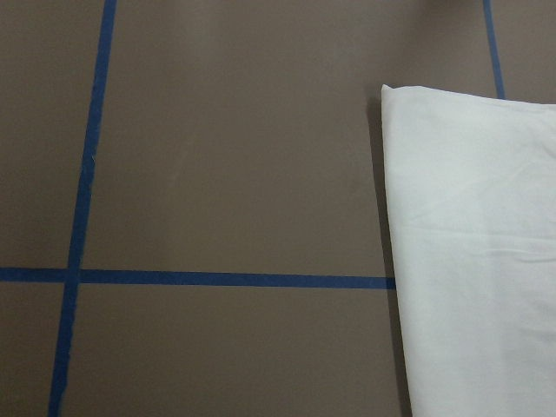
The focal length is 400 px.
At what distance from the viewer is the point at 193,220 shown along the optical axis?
0.320 m

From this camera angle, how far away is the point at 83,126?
1.048 ft

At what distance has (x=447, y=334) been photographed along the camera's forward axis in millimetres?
340

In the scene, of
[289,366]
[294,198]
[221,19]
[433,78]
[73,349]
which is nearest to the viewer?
[73,349]

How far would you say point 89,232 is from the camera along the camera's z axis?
0.301 metres

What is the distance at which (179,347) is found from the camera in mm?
295

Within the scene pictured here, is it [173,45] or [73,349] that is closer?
[73,349]

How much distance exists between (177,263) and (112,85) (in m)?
0.158

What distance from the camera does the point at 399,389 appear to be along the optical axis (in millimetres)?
323

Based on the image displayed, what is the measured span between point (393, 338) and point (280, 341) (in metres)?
0.096

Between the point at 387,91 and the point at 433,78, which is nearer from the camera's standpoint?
the point at 387,91

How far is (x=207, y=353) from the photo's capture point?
298 mm

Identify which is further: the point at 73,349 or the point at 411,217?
the point at 411,217

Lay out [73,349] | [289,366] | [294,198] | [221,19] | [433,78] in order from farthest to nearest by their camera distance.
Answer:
[433,78]
[221,19]
[294,198]
[289,366]
[73,349]

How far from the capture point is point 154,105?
0.337 meters

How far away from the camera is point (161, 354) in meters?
0.291

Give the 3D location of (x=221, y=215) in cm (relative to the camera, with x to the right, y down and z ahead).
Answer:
(-4.6, 0.4, 32.6)

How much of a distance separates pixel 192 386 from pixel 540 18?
0.543m

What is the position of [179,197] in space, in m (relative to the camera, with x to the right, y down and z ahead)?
(-0.079, -0.011, 0.322)

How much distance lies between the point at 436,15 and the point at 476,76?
3.13 inches

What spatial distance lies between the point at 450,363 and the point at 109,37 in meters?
0.396

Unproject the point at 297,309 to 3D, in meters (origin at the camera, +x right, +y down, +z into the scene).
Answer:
(0.015, 0.078, 0.321)

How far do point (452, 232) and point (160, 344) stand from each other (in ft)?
0.873
